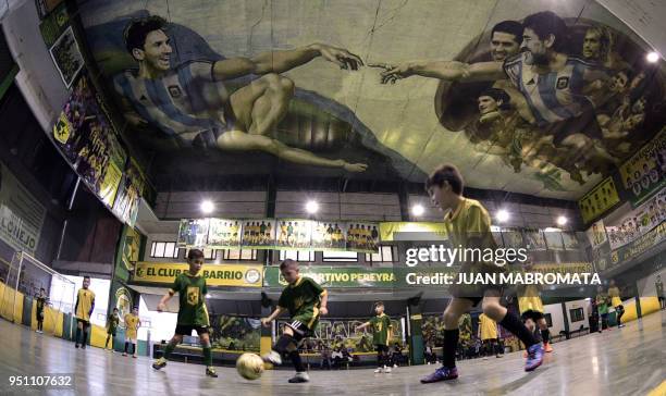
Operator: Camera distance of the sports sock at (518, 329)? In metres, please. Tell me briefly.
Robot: Approximately 2.65 meters.
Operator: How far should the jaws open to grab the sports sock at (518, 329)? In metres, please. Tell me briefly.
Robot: 0.08 meters, roughly.
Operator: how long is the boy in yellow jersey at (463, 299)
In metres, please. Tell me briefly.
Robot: Roughly 1.19 meters.
